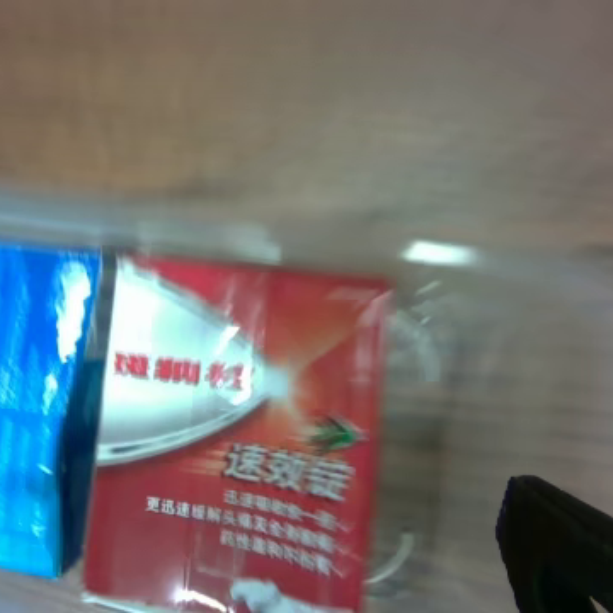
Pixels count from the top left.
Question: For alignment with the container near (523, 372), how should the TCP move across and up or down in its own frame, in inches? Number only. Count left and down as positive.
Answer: -4.0, 1.2

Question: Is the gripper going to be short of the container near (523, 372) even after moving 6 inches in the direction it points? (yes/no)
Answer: No

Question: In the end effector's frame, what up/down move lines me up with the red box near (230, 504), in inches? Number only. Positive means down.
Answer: 1.1

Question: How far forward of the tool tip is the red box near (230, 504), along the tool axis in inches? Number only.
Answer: 1.2

